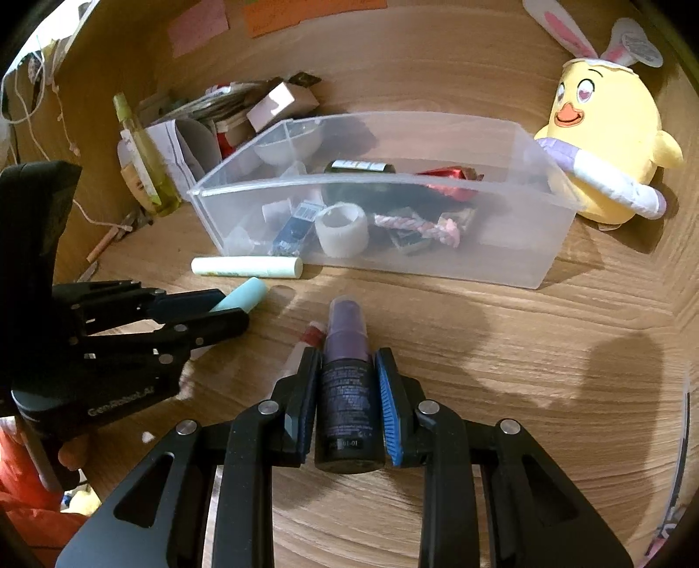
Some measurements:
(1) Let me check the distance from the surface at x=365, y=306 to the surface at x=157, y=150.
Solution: Approximately 36.9 centimeters
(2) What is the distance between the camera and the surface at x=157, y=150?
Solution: Approximately 28.0 centimeters
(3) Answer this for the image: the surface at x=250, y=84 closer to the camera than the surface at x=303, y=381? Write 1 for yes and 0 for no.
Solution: 0
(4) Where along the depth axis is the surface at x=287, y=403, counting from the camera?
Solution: Approximately 8.1 centimeters
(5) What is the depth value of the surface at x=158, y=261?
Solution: Approximately 25.9 centimeters
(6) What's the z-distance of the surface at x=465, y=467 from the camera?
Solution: Approximately 5.0 centimeters
